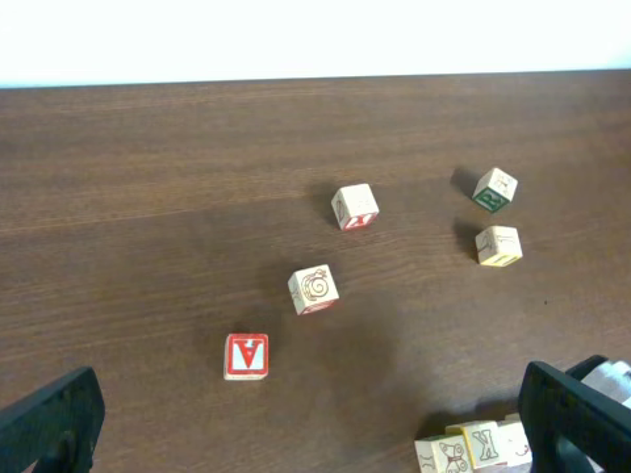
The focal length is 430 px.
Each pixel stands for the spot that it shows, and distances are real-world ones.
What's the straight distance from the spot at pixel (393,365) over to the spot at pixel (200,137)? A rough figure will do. That's roughly 11 in.
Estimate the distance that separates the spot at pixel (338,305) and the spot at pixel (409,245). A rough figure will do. Around 4 in.
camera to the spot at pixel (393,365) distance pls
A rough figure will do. It's roughly 15 in from the lens.
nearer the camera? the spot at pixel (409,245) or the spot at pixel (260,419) It looks like the spot at pixel (260,419) is nearer.
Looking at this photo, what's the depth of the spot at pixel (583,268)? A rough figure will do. Looks like 19 in.
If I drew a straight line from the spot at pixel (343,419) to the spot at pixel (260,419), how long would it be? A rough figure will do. 3 in or so.
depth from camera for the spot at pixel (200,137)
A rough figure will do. Approximately 16 in.
